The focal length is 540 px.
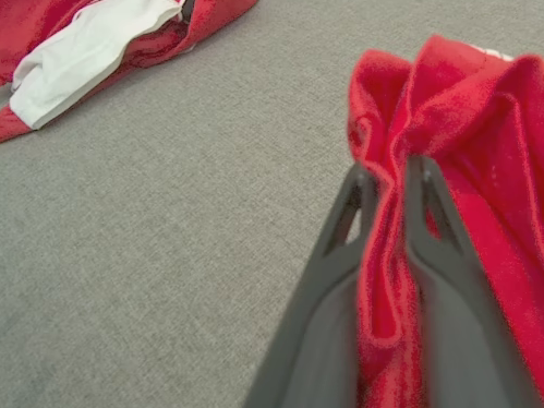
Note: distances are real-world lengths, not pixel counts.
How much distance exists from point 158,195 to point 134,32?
14.1 cm

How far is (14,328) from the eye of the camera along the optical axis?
278 mm

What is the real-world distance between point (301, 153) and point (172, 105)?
11.5 cm

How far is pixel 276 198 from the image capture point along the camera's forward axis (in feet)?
0.858

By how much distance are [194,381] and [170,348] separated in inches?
0.79

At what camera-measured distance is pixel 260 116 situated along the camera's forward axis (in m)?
0.312

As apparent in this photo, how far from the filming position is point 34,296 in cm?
28.5

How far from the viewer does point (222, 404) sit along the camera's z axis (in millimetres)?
205

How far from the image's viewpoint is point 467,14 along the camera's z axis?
324 mm

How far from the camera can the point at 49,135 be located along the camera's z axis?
383mm

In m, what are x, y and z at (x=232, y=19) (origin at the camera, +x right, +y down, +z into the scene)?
(-0.030, -0.142, 0.413)

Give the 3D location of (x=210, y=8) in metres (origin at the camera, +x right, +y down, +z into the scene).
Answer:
(-0.043, -0.139, 0.383)

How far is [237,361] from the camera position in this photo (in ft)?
0.699

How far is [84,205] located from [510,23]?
0.883 feet

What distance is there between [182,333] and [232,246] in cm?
4.2

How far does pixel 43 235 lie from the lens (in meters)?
0.312

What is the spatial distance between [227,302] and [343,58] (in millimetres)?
171

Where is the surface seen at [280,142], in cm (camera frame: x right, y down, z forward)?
(0.5, -3.3, 28.8)
